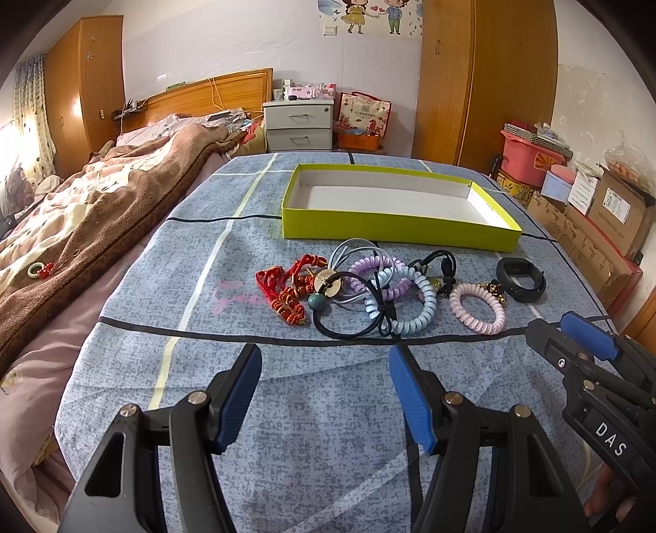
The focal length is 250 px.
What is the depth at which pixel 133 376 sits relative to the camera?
0.424 feet

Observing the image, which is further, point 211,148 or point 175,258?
point 211,148

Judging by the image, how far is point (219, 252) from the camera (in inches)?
8.92

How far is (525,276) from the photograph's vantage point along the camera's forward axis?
0.216 metres

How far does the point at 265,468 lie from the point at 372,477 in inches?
2.17

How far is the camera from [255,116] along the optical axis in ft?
4.555

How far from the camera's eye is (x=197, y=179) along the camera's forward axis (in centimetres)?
65.4

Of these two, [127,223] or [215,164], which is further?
[215,164]

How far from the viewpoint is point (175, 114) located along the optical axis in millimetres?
1365

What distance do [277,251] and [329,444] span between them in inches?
6.66

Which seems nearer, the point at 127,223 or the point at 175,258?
the point at 175,258

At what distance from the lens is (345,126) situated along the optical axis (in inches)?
57.48

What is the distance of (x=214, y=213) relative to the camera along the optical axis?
0.290 metres

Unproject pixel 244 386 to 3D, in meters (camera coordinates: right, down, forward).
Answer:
(-0.031, 0.040, 0.089)

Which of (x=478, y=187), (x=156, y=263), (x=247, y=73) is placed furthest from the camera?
(x=247, y=73)

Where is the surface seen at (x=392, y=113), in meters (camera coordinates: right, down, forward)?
(0.501, -1.236, 1.497)

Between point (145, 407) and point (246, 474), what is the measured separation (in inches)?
3.06

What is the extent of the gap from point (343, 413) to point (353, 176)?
1.026 ft

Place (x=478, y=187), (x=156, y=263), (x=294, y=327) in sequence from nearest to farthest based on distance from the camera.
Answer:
(x=294, y=327) < (x=156, y=263) < (x=478, y=187)

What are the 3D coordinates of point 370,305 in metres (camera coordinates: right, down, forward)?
(0.033, 0.016, 0.174)

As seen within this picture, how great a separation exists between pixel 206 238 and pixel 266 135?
4.280ft

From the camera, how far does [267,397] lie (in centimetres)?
13.1

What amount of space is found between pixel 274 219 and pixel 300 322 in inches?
5.74
